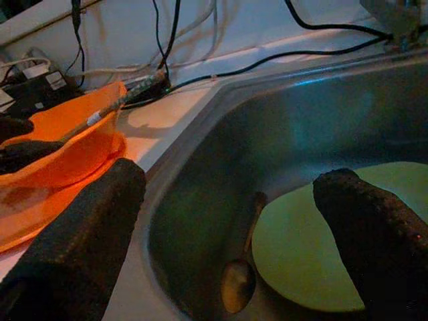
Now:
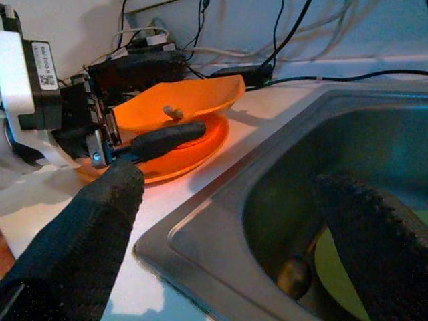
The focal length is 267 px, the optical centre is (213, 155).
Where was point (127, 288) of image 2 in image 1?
out of view
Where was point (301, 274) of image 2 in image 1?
[245, 275]
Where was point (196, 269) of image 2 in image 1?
out of view
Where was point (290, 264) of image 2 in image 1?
[231, 268]
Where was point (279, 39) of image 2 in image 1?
[165, 45]
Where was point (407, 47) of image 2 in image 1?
[279, 32]
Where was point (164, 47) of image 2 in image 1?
[47, 77]
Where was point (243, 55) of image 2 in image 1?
[135, 69]
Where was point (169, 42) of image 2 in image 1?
[52, 71]
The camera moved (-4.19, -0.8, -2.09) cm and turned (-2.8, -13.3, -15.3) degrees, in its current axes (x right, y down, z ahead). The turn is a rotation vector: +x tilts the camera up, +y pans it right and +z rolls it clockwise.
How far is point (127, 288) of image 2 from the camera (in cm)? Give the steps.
In image 1: out of view, so can't triangulate
Estimated depth ≈ 19.2 cm
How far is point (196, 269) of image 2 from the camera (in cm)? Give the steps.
In image 1: out of view, so can't triangulate
Estimated depth ≈ 19.1 cm
